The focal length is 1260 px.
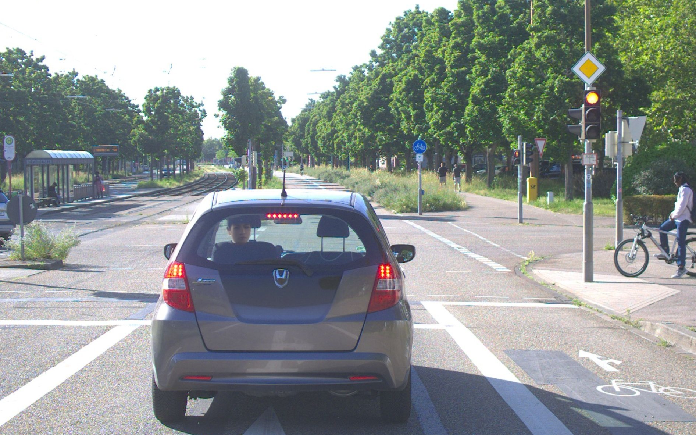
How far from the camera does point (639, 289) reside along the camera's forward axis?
19454mm

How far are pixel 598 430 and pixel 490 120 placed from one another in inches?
2380

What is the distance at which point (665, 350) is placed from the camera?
12555 millimetres

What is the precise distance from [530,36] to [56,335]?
187 ft

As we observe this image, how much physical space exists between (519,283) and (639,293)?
2.69m

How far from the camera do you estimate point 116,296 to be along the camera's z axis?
17663 mm

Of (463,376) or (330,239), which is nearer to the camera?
(330,239)

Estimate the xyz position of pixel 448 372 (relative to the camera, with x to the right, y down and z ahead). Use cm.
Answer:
(85, 131, 1072)

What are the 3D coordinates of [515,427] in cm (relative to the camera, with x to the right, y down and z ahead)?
(110, 137, 828)

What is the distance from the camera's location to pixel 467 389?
9.83 metres

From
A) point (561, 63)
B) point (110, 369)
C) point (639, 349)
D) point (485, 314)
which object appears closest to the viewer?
point (110, 369)

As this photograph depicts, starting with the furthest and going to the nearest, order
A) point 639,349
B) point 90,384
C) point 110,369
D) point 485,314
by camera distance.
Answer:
point 485,314
point 639,349
point 110,369
point 90,384

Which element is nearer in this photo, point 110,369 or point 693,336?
point 110,369

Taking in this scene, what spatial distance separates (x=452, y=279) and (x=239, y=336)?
14.2 m

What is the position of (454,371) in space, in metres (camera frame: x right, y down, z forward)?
(0.91, 1.30, 10.71)

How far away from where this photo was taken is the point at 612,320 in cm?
1536

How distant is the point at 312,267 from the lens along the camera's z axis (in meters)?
9.10

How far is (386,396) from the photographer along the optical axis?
8.01 metres

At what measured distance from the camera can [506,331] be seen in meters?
13.9

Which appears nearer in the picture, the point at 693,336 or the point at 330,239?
the point at 330,239

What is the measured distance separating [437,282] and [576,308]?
4182 millimetres

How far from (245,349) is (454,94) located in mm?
72221

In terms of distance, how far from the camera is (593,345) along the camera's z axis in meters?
12.9
